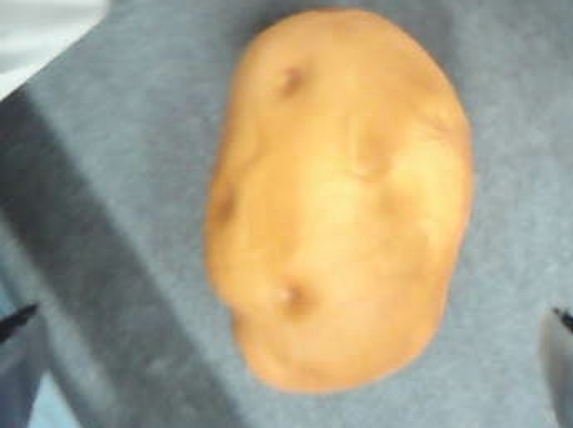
**Relative to my fingertips, how far to the side is the potato @ x=337, y=198 (meters)?**
0.007 meters right

**How far must the jaws travel forward to reach the level of the potato @ x=337, y=198 (meters)?**
0.035 meters

**Please tell me how far I should go up or down in the end effector's frame to center on the potato @ x=337, y=198. In meters, please.**
0.010 meters up

